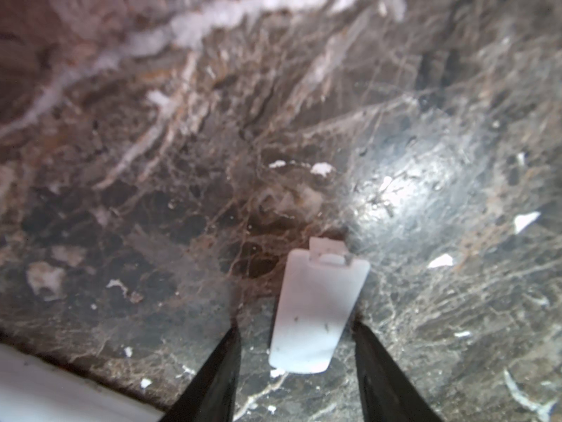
The small white battery cover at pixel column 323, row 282 appears at a camera distance of 83 mm.
To line the gripper up with the small white battery cover, it should move 10 mm right and 27 mm up.
